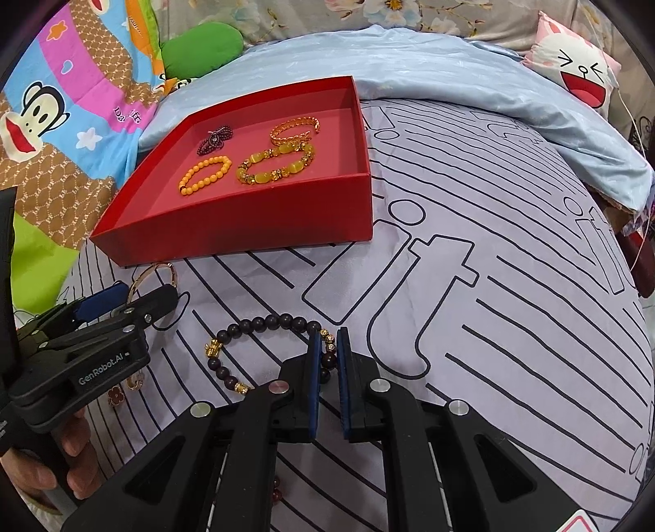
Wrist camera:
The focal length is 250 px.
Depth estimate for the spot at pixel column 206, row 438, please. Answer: 55 mm, roughly.
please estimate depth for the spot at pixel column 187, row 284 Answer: Roughly 165 mm from the viewpoint.
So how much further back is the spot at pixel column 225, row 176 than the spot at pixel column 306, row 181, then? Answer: The spot at pixel column 225, row 176 is farther by 115 mm.
